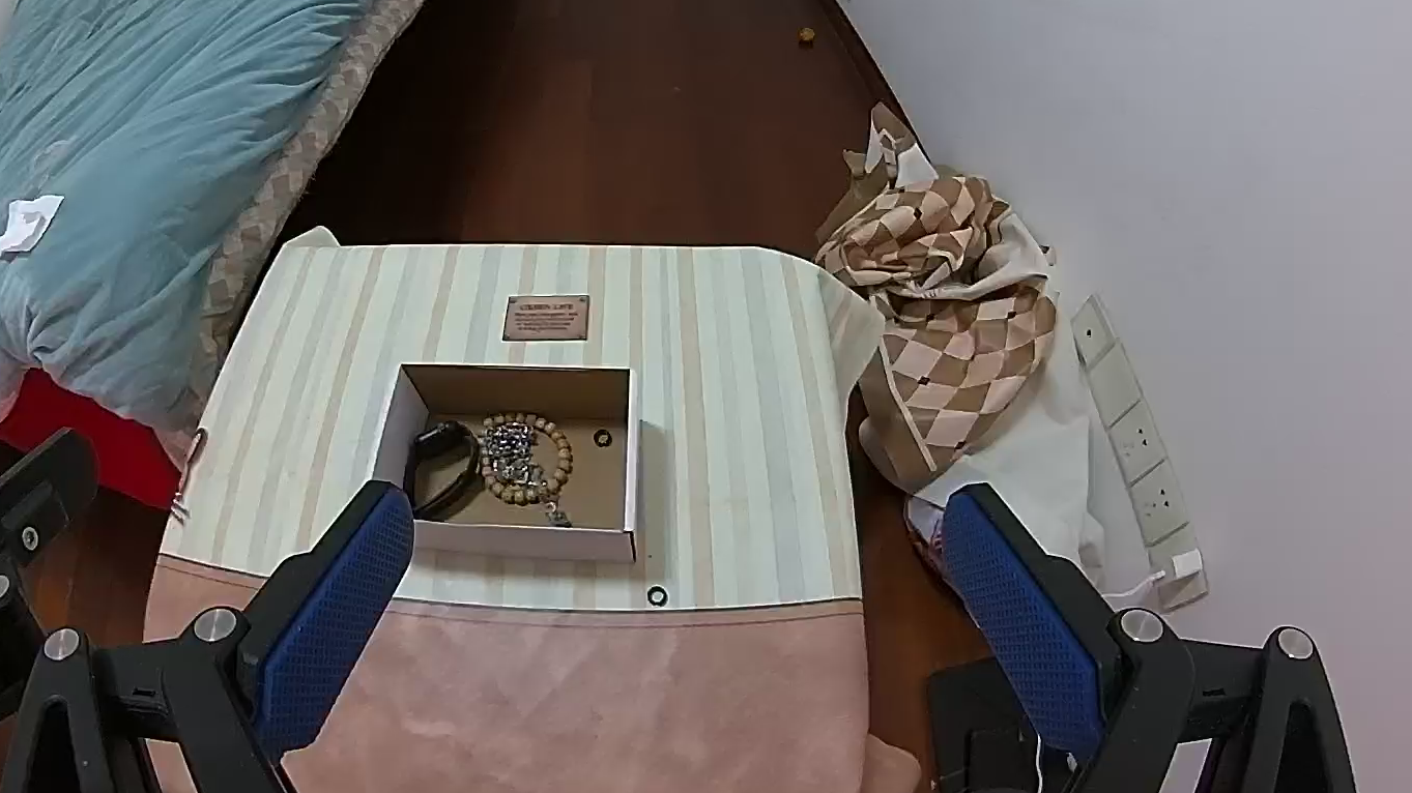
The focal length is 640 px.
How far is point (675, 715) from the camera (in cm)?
35.5
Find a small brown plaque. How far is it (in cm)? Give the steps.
Location: (548, 317)
Opposite edges: (505, 318), (587, 318)
Size in pixels = 587 - 505 = 82 px
Real size: about 7.5 cm
Depth = focal length * real size / size in pixels = 640 * 7.5 / 82 = 58.5 cm
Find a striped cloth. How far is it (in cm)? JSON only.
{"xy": [742, 387], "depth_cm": 51.8}
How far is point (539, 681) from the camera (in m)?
0.368
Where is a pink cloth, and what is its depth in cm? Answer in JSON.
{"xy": [568, 730], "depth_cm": 34.7}
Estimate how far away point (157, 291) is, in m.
0.470
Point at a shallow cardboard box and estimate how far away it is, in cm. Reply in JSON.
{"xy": [392, 418], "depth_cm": 42.2}
